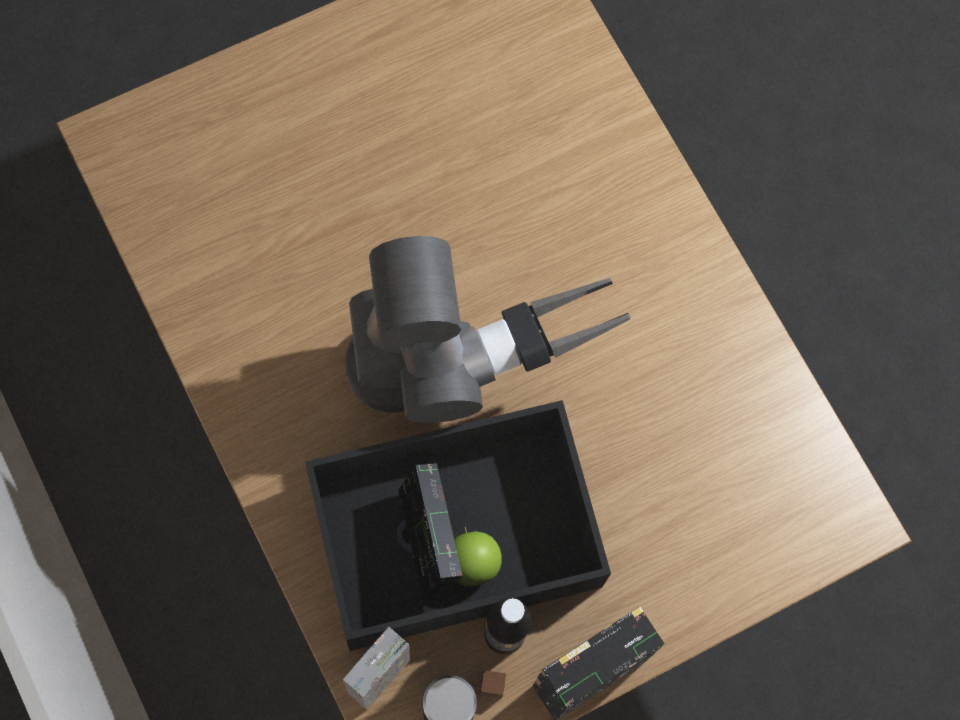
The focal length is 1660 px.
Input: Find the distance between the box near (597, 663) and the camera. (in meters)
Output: 2.20 metres
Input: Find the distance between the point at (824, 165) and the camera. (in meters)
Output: 3.40 metres
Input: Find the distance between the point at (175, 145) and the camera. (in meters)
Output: 2.62 metres
